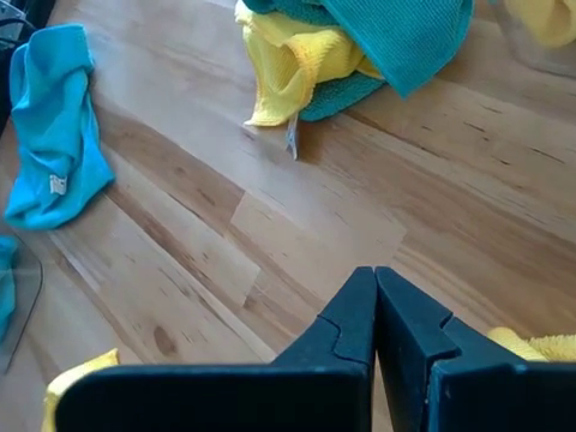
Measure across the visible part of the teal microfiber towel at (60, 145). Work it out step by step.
Real span ≈ 21.8 cm
Edges: (58, 226), (65, 25)
Apparent span = sqrt((65 - 58)^2 + (226 - 25)^2) = 201 px
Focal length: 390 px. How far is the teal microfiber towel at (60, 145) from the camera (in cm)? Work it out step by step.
Distance from the camera = focal length * real span / apparent span = 390 * 21.8 / 201 = 42.3 cm
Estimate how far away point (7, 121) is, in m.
0.542
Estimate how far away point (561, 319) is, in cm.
20.5
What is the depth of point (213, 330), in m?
0.316
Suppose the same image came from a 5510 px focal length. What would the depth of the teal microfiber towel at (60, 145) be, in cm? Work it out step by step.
Distance from the camera = focal length * real span / apparent span = 5510 * 21.8 / 201 = 597.6 cm
